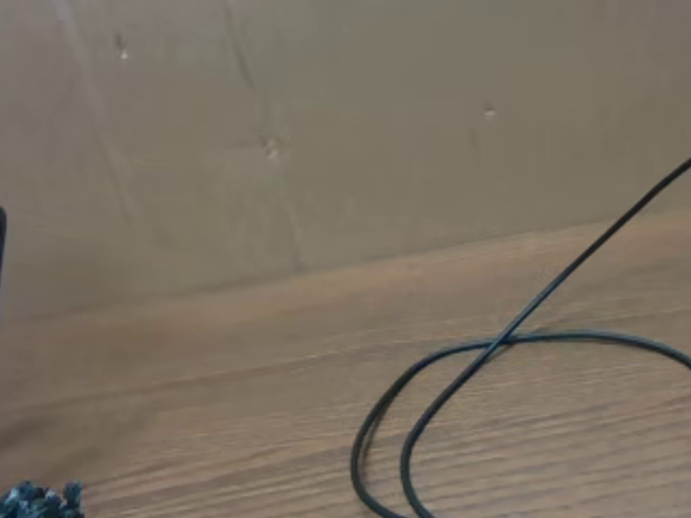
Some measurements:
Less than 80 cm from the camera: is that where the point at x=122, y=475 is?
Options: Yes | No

Yes

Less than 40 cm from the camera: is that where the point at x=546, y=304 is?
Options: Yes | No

No

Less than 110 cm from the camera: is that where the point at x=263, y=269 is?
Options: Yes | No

Yes

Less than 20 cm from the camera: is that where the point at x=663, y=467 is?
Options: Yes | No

No

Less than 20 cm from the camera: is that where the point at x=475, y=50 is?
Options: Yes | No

No

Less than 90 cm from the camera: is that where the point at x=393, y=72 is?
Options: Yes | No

Yes

